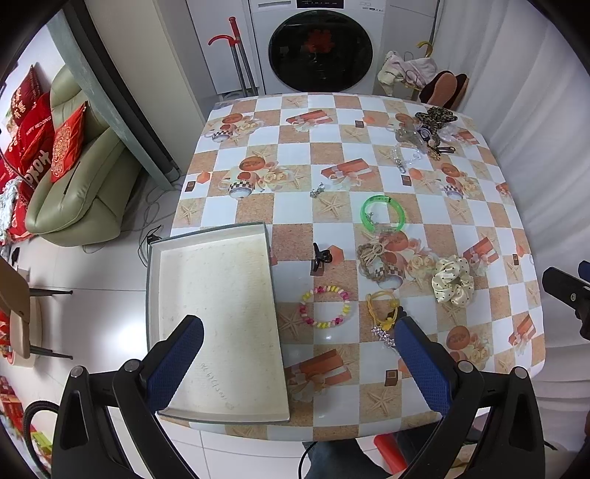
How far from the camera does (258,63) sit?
2.623 ft

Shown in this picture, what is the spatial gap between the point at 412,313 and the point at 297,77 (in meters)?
1.125

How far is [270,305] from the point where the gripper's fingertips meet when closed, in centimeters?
20.4

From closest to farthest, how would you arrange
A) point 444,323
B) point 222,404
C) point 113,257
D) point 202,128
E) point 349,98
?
point 222,404
point 444,323
point 349,98
point 202,128
point 113,257

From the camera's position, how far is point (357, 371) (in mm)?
289

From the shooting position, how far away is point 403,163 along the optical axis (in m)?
0.409

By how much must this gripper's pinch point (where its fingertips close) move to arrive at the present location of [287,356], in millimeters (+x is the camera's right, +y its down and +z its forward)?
(-15, 116, 173)

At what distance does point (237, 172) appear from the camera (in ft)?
1.379

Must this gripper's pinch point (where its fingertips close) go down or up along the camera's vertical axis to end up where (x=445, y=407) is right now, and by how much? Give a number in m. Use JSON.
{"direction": "down", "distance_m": 0.020}

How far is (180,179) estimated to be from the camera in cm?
114.1

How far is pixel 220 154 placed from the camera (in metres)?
0.442

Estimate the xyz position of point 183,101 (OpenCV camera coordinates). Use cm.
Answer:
(-48.0, -63.3, 70.9)

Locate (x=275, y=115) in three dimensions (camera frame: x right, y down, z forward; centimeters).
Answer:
(-5.4, -32.8, 47.3)

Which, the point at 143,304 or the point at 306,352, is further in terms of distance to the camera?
the point at 143,304

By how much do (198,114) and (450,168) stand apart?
966mm

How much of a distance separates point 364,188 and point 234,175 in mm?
250

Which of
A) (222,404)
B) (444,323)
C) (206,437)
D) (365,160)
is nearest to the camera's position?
(222,404)

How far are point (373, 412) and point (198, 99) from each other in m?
1.156

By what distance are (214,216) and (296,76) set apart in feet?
3.104

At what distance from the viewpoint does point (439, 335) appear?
0.295 m

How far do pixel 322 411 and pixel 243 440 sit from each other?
73.5cm

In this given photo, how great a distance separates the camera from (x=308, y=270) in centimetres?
34.7

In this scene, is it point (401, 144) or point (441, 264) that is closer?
point (441, 264)

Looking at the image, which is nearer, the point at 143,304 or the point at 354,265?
the point at 354,265

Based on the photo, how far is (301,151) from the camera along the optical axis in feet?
1.407

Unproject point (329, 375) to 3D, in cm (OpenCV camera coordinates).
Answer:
(4.6, 17.7, 29.0)

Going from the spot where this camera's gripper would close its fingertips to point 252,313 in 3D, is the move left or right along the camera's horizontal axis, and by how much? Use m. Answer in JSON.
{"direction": "left", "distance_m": 0.066}
